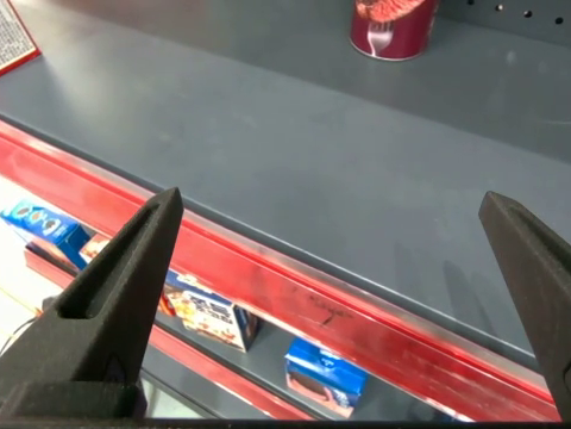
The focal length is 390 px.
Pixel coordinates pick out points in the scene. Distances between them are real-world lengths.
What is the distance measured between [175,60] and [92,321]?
32.5 centimetres

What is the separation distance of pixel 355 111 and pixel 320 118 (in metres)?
0.030

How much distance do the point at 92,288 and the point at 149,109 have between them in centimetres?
25.8

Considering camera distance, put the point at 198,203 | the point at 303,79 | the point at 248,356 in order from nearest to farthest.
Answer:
the point at 198,203
the point at 303,79
the point at 248,356

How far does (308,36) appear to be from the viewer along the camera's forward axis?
1.216 ft

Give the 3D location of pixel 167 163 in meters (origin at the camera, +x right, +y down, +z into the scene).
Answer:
(-0.084, -0.036, 0.278)

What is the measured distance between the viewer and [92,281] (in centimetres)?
8.7

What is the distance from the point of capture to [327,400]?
46.0 cm

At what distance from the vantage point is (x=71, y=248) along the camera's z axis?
0.617 meters

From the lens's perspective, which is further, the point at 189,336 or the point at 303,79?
the point at 189,336

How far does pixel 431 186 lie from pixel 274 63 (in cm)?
17.9

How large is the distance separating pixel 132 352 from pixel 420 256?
17.9cm

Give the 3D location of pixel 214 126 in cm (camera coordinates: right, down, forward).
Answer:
(-5.4, -6.7, 29.9)

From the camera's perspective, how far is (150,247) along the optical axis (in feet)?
0.326

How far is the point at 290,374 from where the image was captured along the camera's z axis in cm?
47.6

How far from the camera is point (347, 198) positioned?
26.1 centimetres

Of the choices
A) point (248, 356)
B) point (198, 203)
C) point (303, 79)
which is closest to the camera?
point (198, 203)

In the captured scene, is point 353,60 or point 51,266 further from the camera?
point 51,266

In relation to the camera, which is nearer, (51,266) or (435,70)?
(435,70)

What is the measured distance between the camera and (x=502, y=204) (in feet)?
0.361

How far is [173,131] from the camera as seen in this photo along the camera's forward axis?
29.8cm

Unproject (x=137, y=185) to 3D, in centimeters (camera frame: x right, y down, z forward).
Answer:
(-10.1, -2.0, 26.8)

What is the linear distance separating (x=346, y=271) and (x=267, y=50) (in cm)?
23.3
